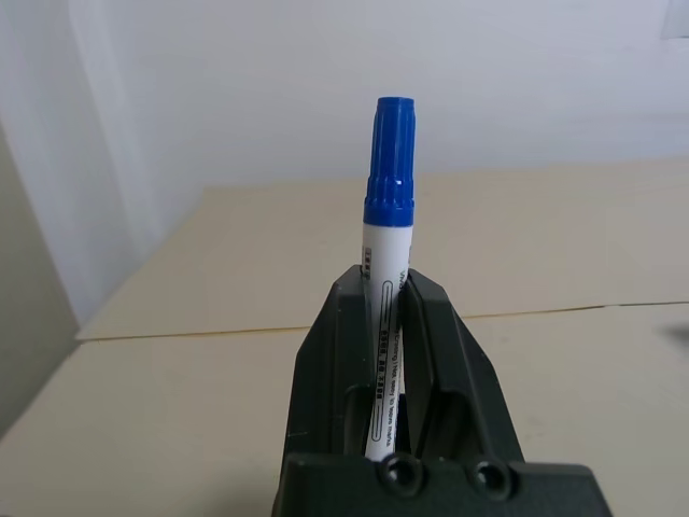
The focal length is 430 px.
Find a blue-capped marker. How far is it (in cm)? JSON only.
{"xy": [389, 205], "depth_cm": 11.4}
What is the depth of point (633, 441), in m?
0.29
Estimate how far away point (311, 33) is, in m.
0.74
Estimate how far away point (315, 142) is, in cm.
80.4
